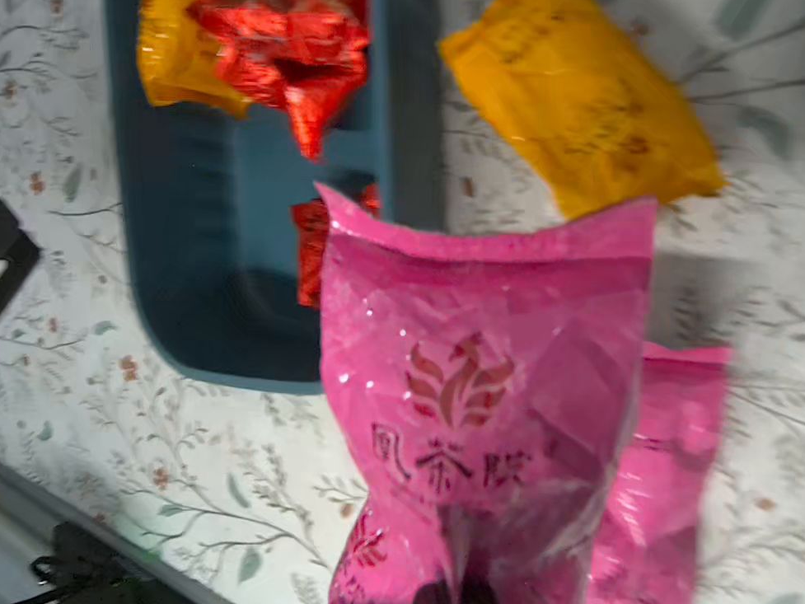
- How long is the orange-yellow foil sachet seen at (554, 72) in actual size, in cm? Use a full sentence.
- In real life, the orange-yellow foil sachet seen at (554, 72) is about 9.8 cm long.
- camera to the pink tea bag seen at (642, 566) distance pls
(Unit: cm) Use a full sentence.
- The distance from the camera to the pink tea bag seen at (642, 566) comes out to 20.2 cm.
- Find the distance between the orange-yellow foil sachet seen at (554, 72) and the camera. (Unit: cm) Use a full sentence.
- The orange-yellow foil sachet seen at (554, 72) sits 20.3 cm from the camera.
